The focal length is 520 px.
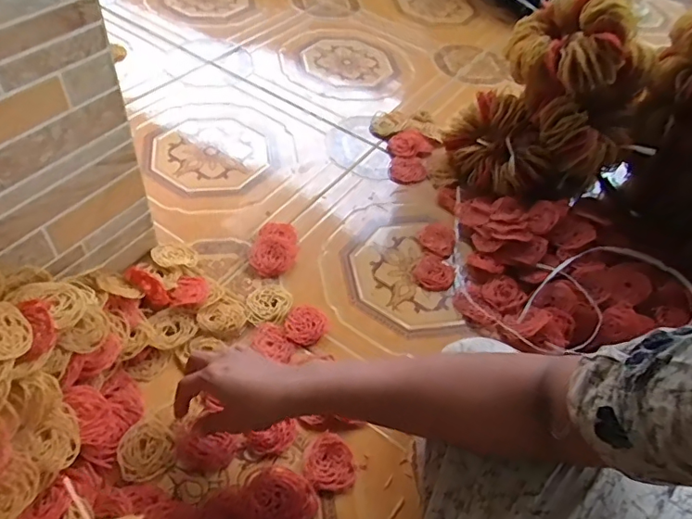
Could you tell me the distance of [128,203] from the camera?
629 mm

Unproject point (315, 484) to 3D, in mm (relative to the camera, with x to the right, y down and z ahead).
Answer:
(-31, 231, 537)

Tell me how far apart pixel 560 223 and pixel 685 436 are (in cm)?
48.3

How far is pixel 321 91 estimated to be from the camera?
40.31 inches

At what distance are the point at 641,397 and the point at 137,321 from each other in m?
0.509

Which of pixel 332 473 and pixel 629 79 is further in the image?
pixel 629 79

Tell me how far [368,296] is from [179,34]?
78.3 cm

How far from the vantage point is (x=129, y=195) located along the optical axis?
2.041ft

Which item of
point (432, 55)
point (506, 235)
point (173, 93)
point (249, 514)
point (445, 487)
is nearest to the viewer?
point (445, 487)

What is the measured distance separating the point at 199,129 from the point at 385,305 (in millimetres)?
468

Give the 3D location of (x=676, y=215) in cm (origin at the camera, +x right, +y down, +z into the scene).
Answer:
(53.8, -7.2, 85.0)

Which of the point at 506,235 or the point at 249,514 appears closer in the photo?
the point at 249,514

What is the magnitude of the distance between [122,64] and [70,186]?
604mm

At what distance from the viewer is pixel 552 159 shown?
2.582ft

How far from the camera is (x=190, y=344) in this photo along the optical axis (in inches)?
24.46

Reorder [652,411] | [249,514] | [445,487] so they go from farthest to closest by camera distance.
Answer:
[249,514]
[445,487]
[652,411]

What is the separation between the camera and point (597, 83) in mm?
722

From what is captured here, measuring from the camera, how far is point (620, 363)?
354 millimetres

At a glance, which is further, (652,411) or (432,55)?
(432,55)

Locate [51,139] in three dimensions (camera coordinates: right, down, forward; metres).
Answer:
(-0.280, -0.114, 0.497)

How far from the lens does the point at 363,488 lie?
0.544 m

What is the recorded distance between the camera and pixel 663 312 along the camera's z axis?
0.644 m

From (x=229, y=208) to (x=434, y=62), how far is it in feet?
2.038
